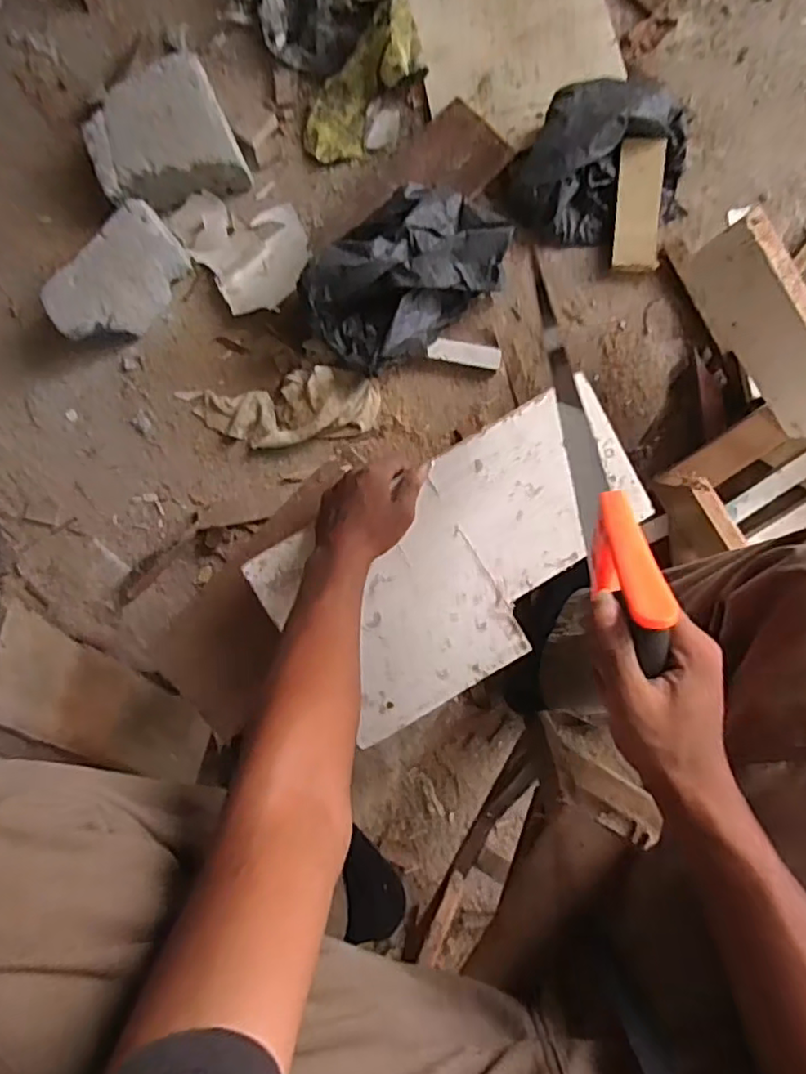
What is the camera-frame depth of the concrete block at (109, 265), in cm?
92.8
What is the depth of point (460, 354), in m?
0.876
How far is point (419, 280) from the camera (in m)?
0.794
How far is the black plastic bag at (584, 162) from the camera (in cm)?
84.9
